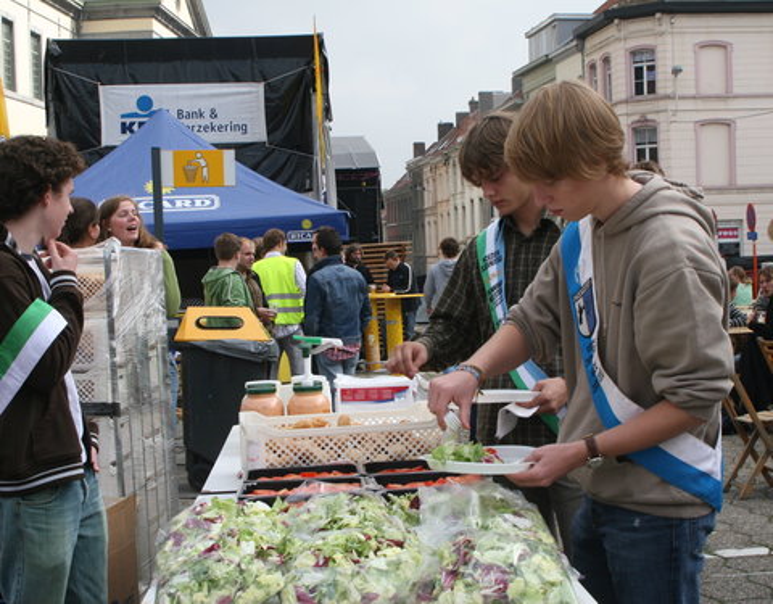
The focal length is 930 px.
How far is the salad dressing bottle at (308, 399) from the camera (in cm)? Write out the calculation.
Edge pixels: (286, 404), (331, 404)
Physical size ≈ 16.6 cm
Size in pixels = 331 - 286 = 45 px
Depth = focal length * physical size / size in pixels = 930 * 16.6 / 45 = 343.1 cm
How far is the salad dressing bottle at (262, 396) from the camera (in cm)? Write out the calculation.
Edge pixels: (240, 405), (284, 405)
Physical size ≈ 16.2 cm
Size in pixels = 284 - 240 = 44 px
Depth = focal length * physical size / size in pixels = 930 * 16.2 / 44 = 342.4 cm
